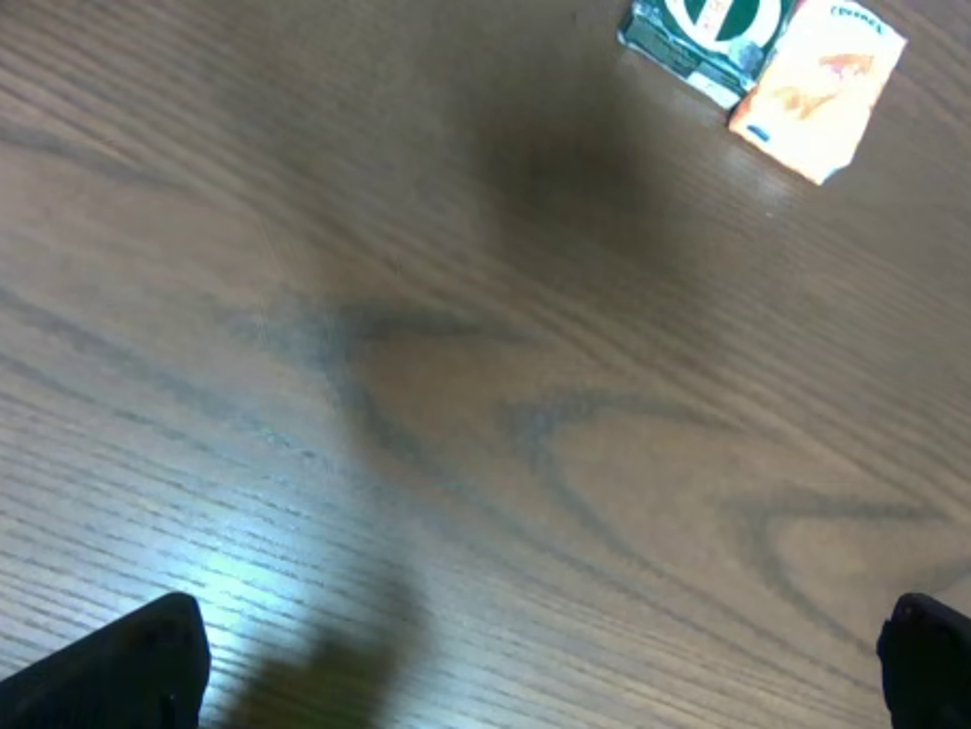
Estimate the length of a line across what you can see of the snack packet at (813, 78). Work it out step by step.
Physical size ≈ 5.1 cm
Endpoints: (772, 54), (870, 113)
Apparent size = √((870 - 772)² + (113 - 54)²) = 114 px
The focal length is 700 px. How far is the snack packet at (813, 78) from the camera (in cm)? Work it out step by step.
Distance = focal length × physical size / apparent size = 700 × 5.1 / 114 = 31.3 cm
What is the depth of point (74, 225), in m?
0.25
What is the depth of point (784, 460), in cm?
31.6
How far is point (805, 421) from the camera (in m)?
0.32
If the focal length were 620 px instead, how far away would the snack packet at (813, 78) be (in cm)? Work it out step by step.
Distance = focal length × physical size / apparent size = 620 × 5.1 / 114 = 27.7 cm
